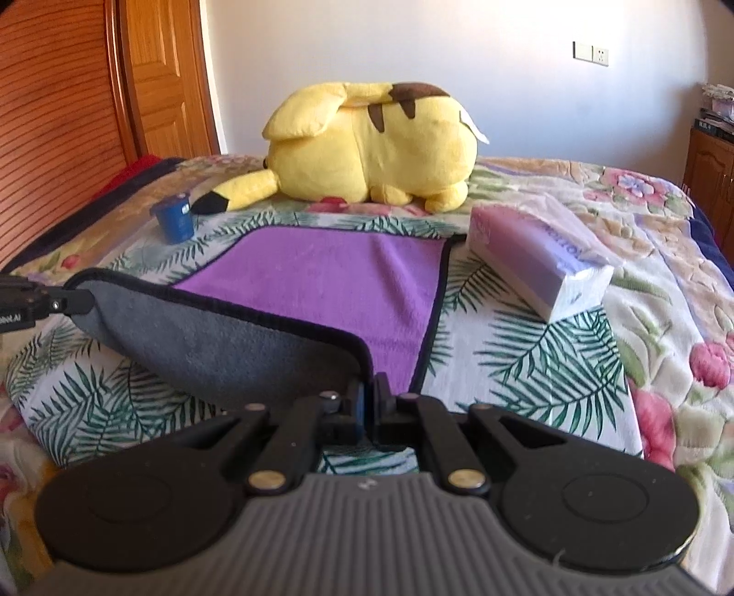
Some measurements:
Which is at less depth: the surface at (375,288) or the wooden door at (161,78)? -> The surface at (375,288) is nearer the lens.
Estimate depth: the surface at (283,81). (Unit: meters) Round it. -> The camera is 1.41 m from the surface at (283,81).
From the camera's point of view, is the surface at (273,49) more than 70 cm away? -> yes
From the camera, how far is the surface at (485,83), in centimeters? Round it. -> Around 118 cm.
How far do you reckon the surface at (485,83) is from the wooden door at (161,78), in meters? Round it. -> I get 1.50 m.
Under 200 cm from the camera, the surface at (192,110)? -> yes
